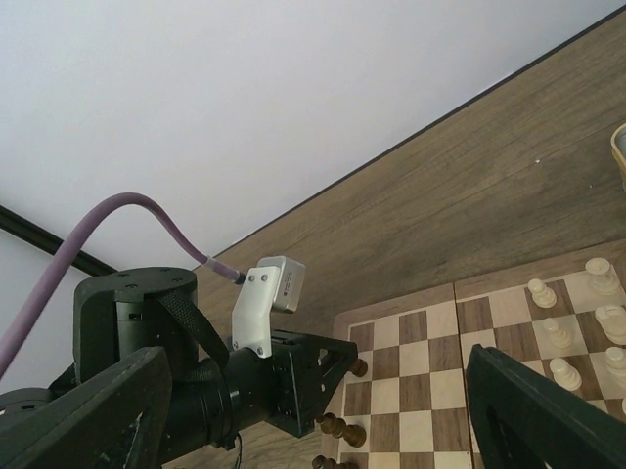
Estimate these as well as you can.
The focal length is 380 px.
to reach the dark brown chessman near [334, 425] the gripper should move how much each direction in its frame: Approximately 15 mm right, 203 mm down and 145 mm forward.
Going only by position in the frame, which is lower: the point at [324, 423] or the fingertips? The point at [324, 423] is lower in the frame.
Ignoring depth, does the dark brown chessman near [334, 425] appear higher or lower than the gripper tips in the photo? The dark brown chessman near [334, 425] is lower in the photo.
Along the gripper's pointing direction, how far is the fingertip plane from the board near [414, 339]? About 212 mm along the axis.
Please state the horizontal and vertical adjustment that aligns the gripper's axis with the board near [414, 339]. The sideways and vertical offset from the gripper's axis to the board near [414, 339] is 92 mm right and 170 mm down.
